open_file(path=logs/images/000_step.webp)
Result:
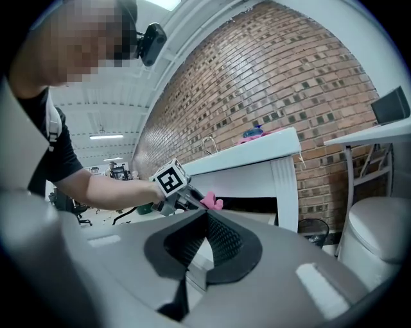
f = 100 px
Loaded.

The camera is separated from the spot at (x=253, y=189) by 23.9 centimetres.
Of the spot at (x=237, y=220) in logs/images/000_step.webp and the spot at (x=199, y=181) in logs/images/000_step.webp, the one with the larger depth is the spot at (x=199, y=181) in logs/images/000_step.webp.
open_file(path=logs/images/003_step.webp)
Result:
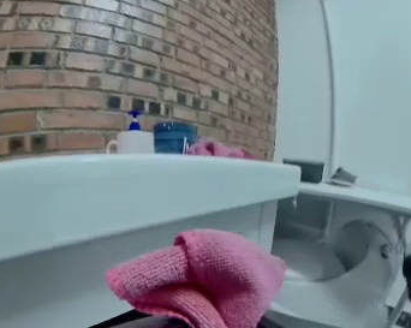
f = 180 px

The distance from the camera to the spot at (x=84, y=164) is 9.0 centimetres.
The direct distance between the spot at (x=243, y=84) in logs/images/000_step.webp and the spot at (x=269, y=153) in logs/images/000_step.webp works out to 77.2 centimetres.
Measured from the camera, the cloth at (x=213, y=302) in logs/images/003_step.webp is 6.8 centimetres away.
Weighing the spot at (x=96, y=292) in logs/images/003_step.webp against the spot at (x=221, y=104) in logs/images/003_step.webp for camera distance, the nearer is the spot at (x=96, y=292) in logs/images/003_step.webp.
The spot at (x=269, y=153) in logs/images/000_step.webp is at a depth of 17.8 centimetres.
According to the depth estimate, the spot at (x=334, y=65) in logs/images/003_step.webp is 93.7 centimetres from the camera.
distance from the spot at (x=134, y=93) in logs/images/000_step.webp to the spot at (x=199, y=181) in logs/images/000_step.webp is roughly 291.7 centimetres
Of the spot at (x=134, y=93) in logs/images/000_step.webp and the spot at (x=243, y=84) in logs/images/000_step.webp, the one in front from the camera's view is the spot at (x=243, y=84) in logs/images/000_step.webp.
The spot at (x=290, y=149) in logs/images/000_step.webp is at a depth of 14.8 centimetres.
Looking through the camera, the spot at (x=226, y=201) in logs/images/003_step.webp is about 16.3 centimetres away.
